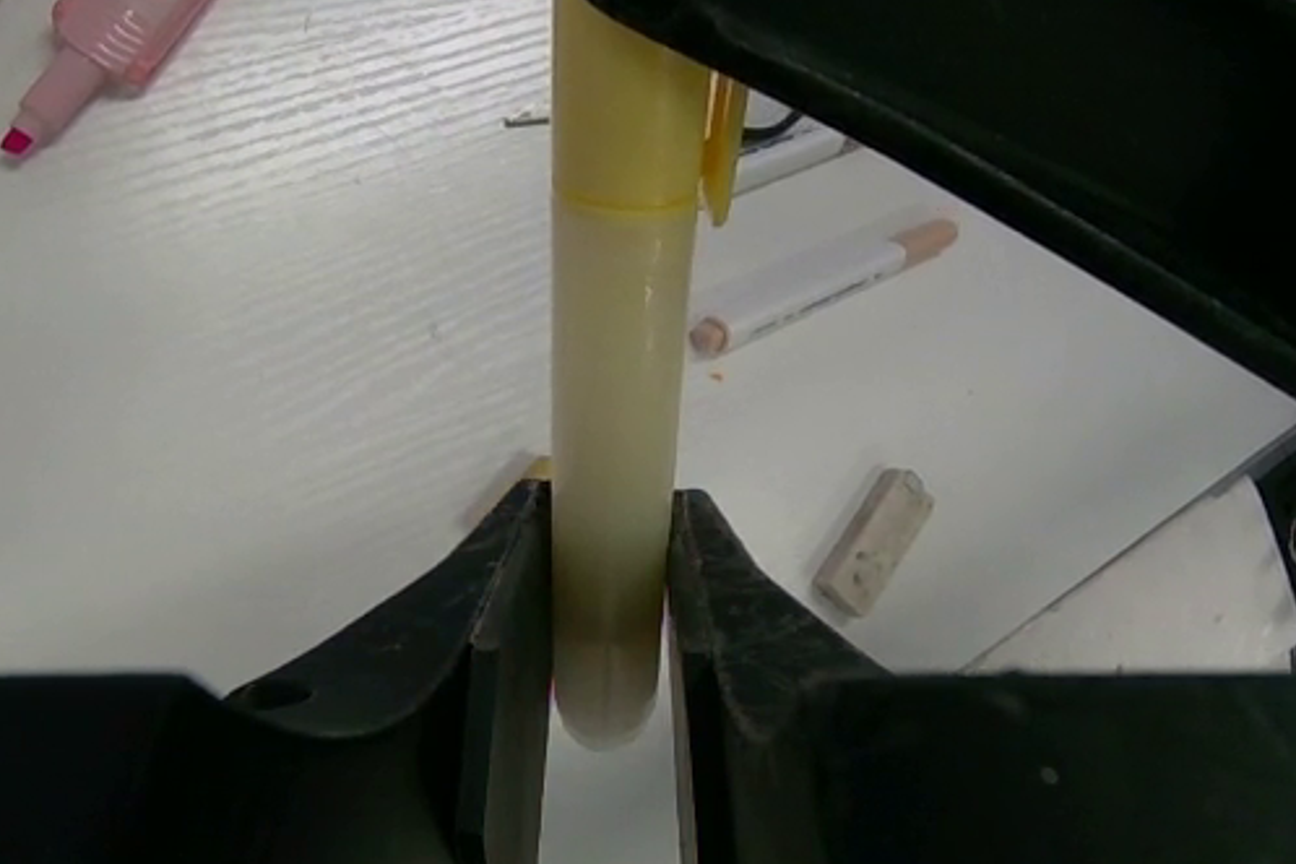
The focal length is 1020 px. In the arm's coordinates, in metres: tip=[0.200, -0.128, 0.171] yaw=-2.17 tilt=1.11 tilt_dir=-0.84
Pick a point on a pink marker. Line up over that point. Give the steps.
Pink marker: at (121, 19)
Going straight down, the gripper lands at: (384, 530)
Gap right in the picture ≈ -0.077 m
Gap up in the picture ≈ 0.129 m
Picture right, in the arm's axes = (cos(yaw), sin(yaw)) = (cos(-2.17), sin(-2.17)) = (-0.564, -0.826)
Picture up, in the arm's axes = (-sin(yaw), cos(yaw)) = (0.826, -0.564)
Move = gap right × picture right + gap up × picture up = -0.077 × (-0.564, -0.826) + 0.129 × (0.826, -0.564) = (0.150, -0.009) m
Goal = tip + move = (0.200, -0.128) + (0.150, -0.009) = (0.350, -0.137) m
Distance to move = √(0.150² + (-0.009)²) = 0.150 m
Lined up before the move (within 0.02 m)? 0.150 ≥ 0.02, so no
